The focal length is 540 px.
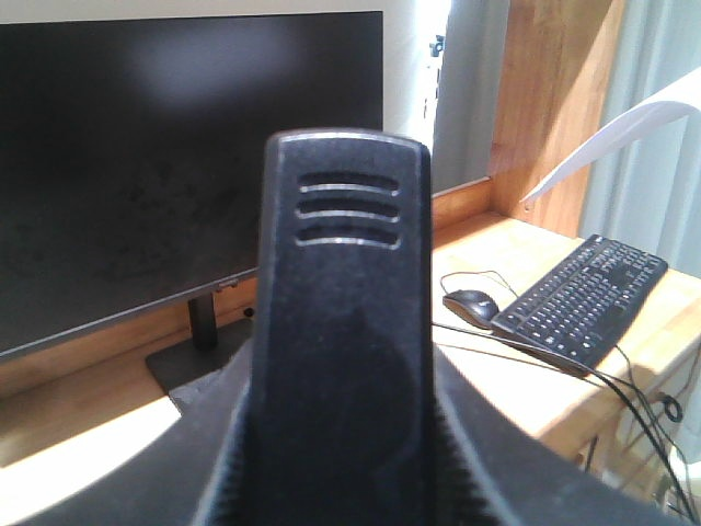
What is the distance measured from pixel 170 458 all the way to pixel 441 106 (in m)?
1.899

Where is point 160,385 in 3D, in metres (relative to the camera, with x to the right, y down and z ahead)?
(-0.241, 0.197, 0.753)

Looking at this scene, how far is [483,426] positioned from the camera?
79mm

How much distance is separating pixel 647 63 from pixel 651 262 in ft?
2.037

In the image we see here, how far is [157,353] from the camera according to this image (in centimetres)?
81.3

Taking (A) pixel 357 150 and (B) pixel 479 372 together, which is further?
(B) pixel 479 372

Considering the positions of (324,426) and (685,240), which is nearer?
(324,426)

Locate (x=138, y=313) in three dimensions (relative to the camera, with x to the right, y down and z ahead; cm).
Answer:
(-22.7, 8.3, 62.9)

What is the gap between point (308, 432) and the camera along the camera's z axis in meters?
0.078

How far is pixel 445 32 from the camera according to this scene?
1.773 m

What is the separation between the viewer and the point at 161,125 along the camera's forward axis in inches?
22.85

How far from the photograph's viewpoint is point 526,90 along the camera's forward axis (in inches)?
47.66

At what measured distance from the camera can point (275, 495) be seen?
0.213 ft

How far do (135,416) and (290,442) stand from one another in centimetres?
70.3

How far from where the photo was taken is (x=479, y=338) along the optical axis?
85.4 cm

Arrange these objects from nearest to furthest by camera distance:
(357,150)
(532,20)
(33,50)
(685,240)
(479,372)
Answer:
(357,150), (33,50), (479,372), (532,20), (685,240)

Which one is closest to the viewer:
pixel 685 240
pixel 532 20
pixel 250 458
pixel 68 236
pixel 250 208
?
pixel 250 458

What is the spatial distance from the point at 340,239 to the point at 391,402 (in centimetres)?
2.8

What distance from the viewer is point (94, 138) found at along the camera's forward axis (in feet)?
1.783

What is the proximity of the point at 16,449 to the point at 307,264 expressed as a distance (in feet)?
2.365

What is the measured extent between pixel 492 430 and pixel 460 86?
6.120ft

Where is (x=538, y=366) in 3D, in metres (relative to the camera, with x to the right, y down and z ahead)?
(0.295, 0.181, 0.794)
